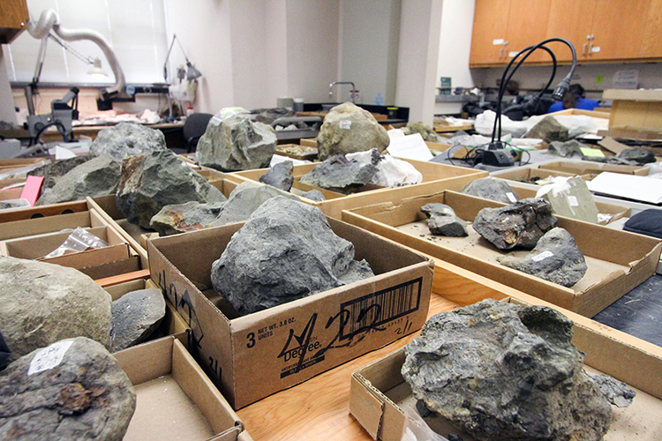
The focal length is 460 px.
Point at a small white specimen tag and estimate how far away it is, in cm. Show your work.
Location: (48, 357)
Opposite edges: (27, 372), (72, 340)
Apparent size = √((72 - 27)² + (372 - 340)²) = 55 px
Actual size ≈ 4.5 cm
Depth = focal length × actual size / apparent size = 460 × 4.5 / 55 = 37.6 cm
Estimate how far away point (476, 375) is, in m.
0.404
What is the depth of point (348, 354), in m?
0.531
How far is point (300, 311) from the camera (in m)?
0.468
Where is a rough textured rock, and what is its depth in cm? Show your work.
Location: (283, 258)
Opposite edges: (211, 274), (350, 242)
Apparent size = √((350 - 211)² + (274 - 242)²) = 143 px
Actual size ≈ 17.0 cm
Depth = focal length × actual size / apparent size = 460 × 17.0 / 143 = 54.7 cm
